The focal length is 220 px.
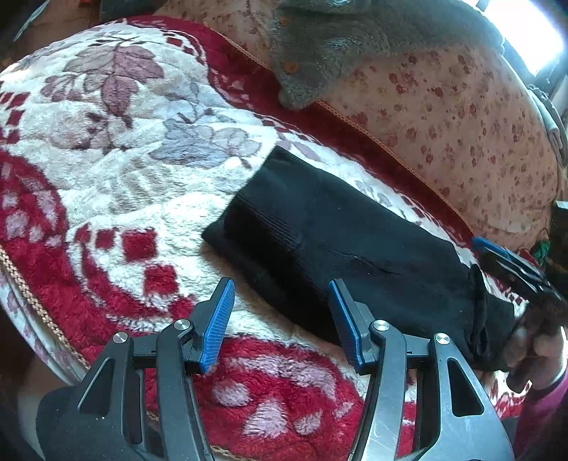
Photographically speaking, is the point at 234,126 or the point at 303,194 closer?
the point at 303,194

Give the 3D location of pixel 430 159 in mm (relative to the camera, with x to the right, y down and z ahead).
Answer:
(323, -158, 374)

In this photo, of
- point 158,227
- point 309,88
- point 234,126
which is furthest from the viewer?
point 309,88

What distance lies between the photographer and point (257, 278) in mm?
133

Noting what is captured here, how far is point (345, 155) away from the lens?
33.5cm

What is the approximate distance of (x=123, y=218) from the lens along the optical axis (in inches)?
5.51

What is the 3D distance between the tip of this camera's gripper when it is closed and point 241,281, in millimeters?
31

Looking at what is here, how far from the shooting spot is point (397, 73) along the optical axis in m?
0.32

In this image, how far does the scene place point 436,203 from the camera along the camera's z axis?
0.40 m

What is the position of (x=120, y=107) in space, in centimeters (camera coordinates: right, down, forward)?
(-18.9, -14.6, 17.2)

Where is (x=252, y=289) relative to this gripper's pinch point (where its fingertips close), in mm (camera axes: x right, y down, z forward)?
(-18, 2, 6)

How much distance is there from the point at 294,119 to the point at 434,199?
13.59 inches

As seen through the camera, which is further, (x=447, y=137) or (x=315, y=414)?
(x=447, y=137)

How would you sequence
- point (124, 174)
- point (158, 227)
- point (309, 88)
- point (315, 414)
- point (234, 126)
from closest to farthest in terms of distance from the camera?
point (315, 414) → point (158, 227) → point (124, 174) → point (234, 126) → point (309, 88)

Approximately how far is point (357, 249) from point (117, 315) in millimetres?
173

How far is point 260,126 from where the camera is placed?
0.988 feet

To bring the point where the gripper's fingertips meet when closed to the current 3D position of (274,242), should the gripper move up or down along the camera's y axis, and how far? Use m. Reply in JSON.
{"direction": "up", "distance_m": 0.029}

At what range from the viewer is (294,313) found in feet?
0.43

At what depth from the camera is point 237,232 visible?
13.6 centimetres

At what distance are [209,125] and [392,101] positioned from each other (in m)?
0.35

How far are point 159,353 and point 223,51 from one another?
475 millimetres

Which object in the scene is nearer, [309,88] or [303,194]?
[303,194]

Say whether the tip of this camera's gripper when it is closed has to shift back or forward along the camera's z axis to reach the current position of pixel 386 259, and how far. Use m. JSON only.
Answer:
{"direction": "forward", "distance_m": 0.026}

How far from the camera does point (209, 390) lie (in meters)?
0.10

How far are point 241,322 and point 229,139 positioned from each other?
0.694 feet

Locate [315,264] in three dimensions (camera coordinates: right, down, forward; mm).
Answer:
(20, 19, 129)

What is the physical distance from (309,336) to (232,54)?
47.7cm
